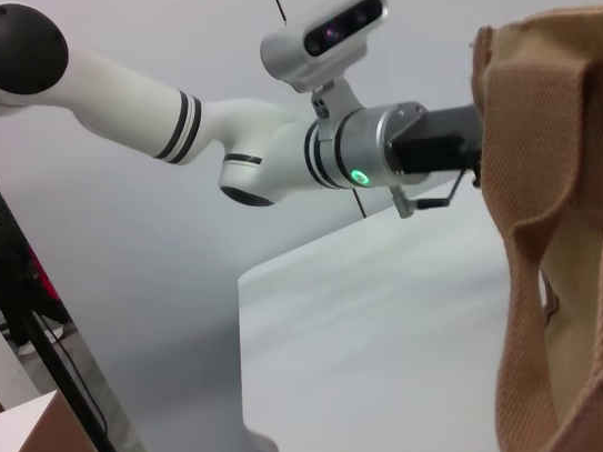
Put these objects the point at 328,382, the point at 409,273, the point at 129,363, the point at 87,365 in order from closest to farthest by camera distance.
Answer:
the point at 328,382, the point at 409,273, the point at 129,363, the point at 87,365

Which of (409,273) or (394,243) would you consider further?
(394,243)

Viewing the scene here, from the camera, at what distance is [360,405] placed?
466mm

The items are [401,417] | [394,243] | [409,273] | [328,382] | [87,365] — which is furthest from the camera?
[87,365]

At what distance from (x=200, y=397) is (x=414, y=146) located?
58.0 centimetres

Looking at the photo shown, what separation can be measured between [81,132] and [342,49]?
47.1 cm

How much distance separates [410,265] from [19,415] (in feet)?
2.941

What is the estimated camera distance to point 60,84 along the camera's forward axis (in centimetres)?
50.8

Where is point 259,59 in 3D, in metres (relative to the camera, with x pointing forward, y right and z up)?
(0.842, -0.052, 0.207)

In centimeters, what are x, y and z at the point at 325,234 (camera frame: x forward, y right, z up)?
(90.6, 3.3, -1.2)

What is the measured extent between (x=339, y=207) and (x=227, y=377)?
0.277m

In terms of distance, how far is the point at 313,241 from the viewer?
891 millimetres

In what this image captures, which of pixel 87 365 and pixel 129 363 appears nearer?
pixel 129 363

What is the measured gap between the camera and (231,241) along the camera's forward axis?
2.897ft

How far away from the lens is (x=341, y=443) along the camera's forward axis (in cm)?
43.5

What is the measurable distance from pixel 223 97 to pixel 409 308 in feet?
1.322

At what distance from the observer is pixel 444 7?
85.4 centimetres

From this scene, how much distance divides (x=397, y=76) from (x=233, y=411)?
0.503m

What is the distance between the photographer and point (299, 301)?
0.698 m

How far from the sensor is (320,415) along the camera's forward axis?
474mm

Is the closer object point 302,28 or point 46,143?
point 302,28

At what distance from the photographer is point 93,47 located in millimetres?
818

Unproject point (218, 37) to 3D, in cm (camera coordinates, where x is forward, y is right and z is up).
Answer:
(83.1, -10.1, 23.1)
